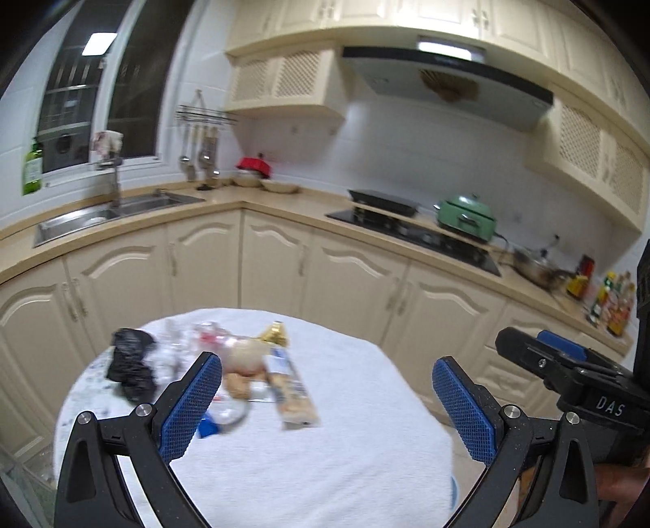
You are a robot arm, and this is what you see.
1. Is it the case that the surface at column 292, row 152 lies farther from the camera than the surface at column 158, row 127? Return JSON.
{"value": true}
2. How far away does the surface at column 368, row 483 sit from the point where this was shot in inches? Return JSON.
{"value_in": 9.0}
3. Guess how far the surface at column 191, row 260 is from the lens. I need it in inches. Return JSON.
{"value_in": 40.6}
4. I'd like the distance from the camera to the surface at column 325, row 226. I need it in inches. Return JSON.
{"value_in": 42.3}
